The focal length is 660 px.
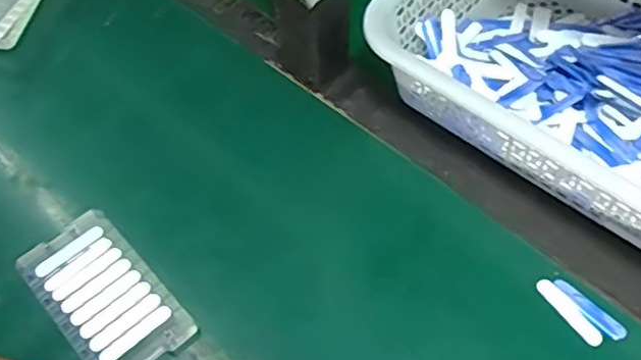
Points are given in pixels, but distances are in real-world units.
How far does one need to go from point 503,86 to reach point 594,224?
0.13m

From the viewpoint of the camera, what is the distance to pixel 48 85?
22.66 inches

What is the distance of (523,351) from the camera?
41.2 centimetres

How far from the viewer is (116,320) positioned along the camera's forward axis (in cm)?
42.4

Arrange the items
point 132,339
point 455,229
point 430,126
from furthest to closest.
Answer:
point 430,126
point 455,229
point 132,339

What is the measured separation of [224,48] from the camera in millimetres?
571

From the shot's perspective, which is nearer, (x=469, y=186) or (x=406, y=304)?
(x=406, y=304)

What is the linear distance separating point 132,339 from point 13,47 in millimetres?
323

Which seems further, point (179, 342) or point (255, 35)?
point (255, 35)

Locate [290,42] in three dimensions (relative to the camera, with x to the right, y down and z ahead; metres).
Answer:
(-0.023, -0.107, 0.512)

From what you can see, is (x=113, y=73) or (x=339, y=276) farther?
(x=113, y=73)

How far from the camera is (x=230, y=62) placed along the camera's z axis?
1.829 feet

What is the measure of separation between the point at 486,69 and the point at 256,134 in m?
0.19

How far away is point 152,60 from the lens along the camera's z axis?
56.8 centimetres

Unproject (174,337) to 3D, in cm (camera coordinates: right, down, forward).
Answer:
(-9.3, 10.1, 42.1)

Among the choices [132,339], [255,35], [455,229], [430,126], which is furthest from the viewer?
[255,35]

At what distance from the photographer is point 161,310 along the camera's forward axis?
42.8 centimetres

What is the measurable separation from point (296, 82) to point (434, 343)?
9.75 inches

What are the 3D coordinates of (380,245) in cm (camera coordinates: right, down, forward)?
(4.3, 4.7, 46.7)

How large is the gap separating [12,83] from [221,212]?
253 millimetres

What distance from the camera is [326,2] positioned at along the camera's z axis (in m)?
0.47

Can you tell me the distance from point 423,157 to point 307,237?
0.366ft

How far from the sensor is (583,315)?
421 millimetres
